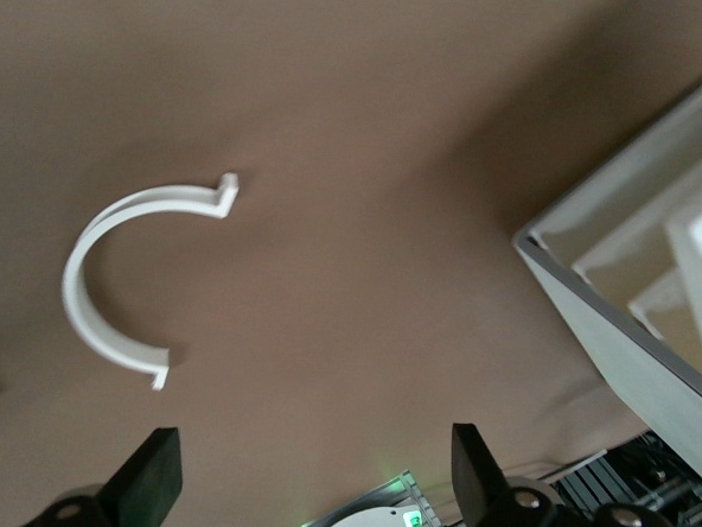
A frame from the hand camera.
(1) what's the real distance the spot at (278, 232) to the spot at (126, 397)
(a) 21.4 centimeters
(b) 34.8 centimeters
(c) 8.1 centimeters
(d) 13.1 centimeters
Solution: (a)
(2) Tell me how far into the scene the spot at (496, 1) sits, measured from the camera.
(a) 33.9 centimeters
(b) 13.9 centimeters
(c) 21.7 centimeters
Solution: (a)
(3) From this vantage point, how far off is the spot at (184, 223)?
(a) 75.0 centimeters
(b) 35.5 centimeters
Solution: (b)
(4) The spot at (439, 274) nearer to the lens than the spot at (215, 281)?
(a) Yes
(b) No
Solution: (b)
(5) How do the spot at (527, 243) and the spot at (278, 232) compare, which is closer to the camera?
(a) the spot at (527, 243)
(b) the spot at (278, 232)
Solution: (b)
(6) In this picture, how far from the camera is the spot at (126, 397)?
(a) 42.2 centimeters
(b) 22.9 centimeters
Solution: (a)
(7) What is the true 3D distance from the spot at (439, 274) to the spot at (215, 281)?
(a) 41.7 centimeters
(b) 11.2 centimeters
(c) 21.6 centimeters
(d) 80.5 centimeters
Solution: (c)
